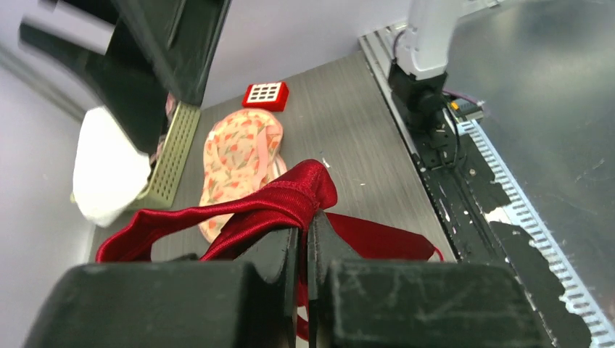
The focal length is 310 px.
Question: Let me know the depth of the spot at pixel 581,49. I need it in cm. Round it. Say it as you would aloud.
Answer: Fifty-eight centimetres.

Question: From the camera, how far is the spot at pixel 25,295? I need it in cm. Round it. Say it as you would aloud.
Answer: Fifty-seven centimetres.

Question: Along the viewing direction, how far away is the spot at pixel 337,85? I need it in cm. Round it. Say it as you would aloud.
Answer: Seventy-two centimetres.

